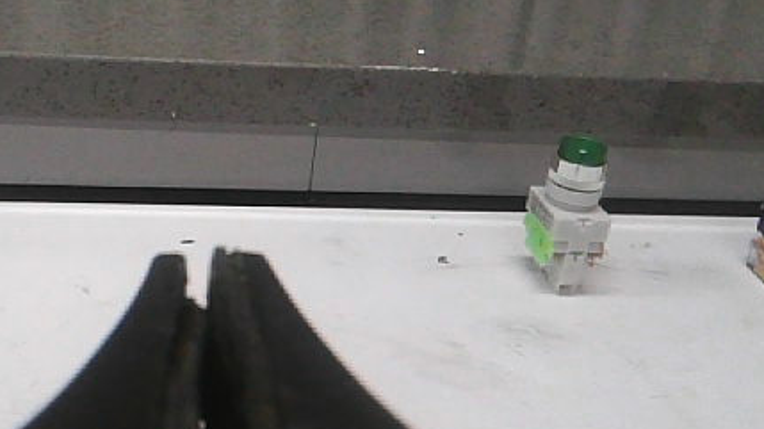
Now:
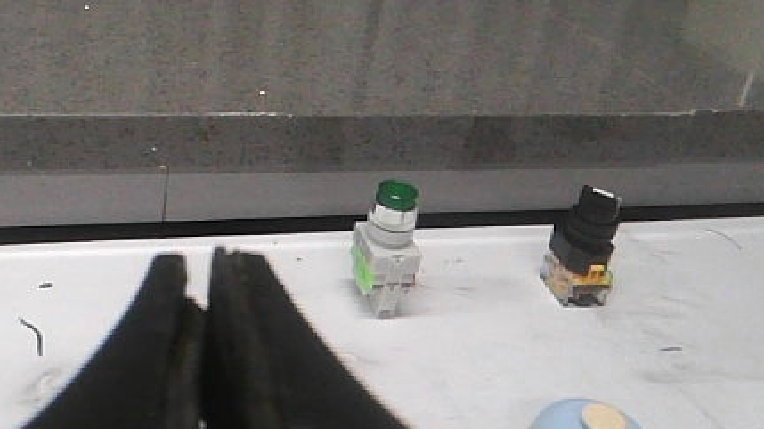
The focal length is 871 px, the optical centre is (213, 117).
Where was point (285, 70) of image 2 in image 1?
[444, 36]
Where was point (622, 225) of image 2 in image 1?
out of view
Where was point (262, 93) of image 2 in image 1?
[421, 52]
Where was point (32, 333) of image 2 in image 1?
hidden
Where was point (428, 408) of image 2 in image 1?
[626, 385]
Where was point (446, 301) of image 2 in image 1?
[636, 282]
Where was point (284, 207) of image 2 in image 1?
[443, 179]
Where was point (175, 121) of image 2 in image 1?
[328, 74]
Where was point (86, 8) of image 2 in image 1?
out of view
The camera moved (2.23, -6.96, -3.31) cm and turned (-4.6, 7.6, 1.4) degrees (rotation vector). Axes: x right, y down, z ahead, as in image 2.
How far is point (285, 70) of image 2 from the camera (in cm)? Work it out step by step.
In image 1: (444, 36)
Lens distortion: small
Corrected for the turn = (444, 36) rotated by (4.6, -7.6, -1.4) degrees = (323, -36)
Shift in y = -36 - 70 = -106 px
Pixels from centre = -36 - 117 = -153 px
Depth = (focal length · move down - pixels from centre · move ahead) / shift = (871 · (-6.96) - (-153) · (-3.31)) / (-106) = (-6062.16 - 506.43) / (-106) = -6568.59 / (-106) = 62.0 cm
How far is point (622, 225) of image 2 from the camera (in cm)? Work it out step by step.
In image 1: out of view, so can't triangulate
Estimated depth ≈ 65.1 cm
